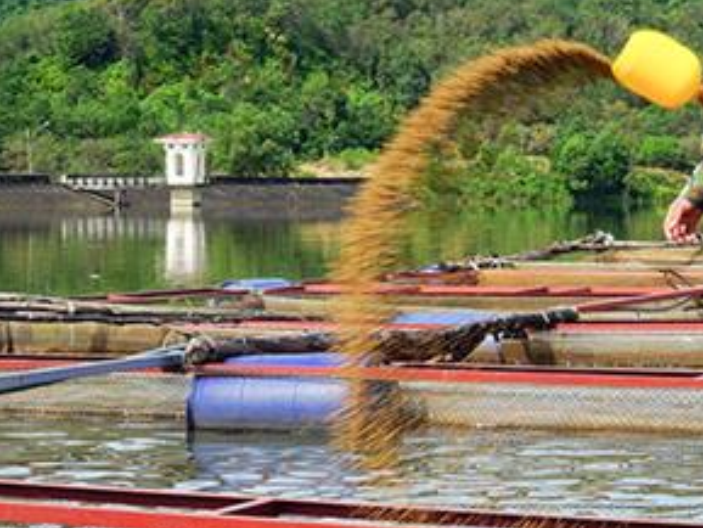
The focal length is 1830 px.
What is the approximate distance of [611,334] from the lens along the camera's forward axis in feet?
43.7

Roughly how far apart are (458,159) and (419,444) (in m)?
5.53

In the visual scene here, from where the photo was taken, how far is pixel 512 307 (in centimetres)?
1760

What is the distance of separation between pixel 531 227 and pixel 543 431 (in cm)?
3365

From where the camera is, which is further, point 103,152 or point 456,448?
point 103,152

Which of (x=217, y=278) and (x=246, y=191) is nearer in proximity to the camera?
(x=217, y=278)

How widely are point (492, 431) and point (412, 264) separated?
18.0 feet

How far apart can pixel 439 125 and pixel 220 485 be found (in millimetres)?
4839

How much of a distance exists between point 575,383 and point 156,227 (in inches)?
1872

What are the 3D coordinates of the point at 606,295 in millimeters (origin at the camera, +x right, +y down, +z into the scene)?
(2356, 292, 16784)

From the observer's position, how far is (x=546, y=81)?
18.1ft

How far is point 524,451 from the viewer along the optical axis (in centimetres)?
1062

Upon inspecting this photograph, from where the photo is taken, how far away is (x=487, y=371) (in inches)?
439

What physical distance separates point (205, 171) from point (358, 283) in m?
65.9

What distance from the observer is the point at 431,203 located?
5.58 m

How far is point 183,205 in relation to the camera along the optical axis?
68156 mm

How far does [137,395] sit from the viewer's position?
12.0 m

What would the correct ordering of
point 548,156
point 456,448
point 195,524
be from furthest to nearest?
point 548,156
point 456,448
point 195,524

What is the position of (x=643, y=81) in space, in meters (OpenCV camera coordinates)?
(0.79, -0.50, 4.93)

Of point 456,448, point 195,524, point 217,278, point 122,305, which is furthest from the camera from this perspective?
point 217,278

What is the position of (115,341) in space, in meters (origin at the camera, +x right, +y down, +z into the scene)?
(-1.87, 0.62, 14.87)

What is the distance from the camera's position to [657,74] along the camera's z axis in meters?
4.93

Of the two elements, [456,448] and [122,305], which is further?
[122,305]
